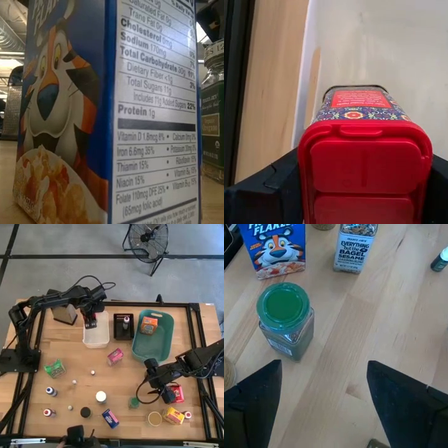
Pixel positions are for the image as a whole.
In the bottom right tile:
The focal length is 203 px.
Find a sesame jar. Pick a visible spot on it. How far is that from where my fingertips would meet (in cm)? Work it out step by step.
Where the fingertips would meet: pixel (326, 369), depth ≈ 10.9 cm
Sesame jar: pixel (354, 246), depth ≈ 25.0 cm
Forward = object depth - fingertip depth = 25.0 - 10.9 = 14.1 cm
Right of the fingertips ≈ 4.8 cm
Down from the fingertips ≈ -12.9 cm
Distance = √(forward² + right² + down²) = √(14.1² + 4.8² + (-12.9)²) = 19.7 cm
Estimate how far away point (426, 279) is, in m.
0.299
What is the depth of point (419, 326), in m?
0.274
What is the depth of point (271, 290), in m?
0.171
